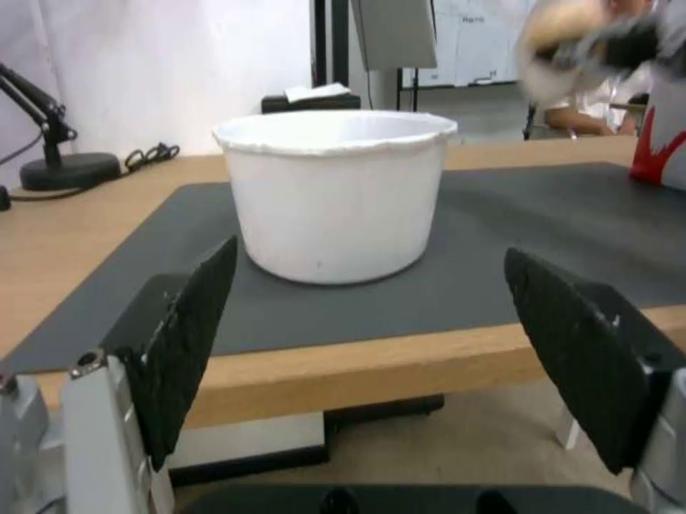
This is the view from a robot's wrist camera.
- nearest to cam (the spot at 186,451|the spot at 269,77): the spot at 269,77
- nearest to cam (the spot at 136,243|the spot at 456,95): the spot at 136,243
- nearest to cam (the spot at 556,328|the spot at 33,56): the spot at 556,328
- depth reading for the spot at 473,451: 115cm
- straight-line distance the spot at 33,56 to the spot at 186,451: 85cm
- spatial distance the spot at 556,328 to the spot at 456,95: 327cm
